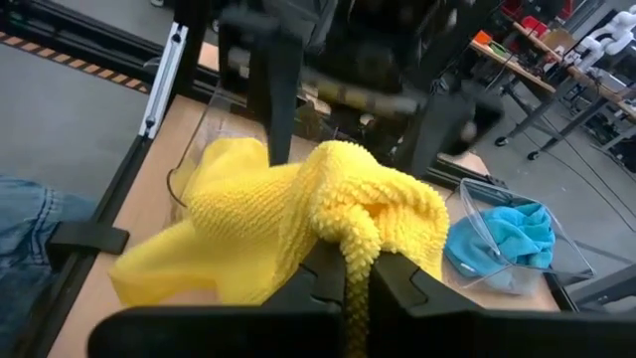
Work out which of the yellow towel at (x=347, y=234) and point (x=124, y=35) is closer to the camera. The yellow towel at (x=347, y=234) sits closer.
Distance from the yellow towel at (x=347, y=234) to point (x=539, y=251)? Best guess: 56.3 centimetres.
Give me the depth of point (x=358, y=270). About 7.9 centimetres.
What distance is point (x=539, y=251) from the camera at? Point (x=539, y=251) sits about 51.3 centimetres away.
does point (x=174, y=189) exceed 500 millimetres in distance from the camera No.
